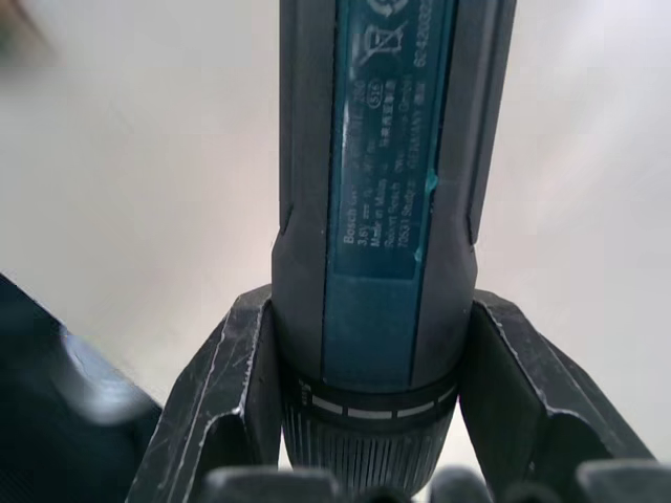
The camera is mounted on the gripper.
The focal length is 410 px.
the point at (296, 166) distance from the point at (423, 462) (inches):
2.4
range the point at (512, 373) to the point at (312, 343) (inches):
1.3
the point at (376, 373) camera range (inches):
2.7
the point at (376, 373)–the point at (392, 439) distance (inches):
0.6
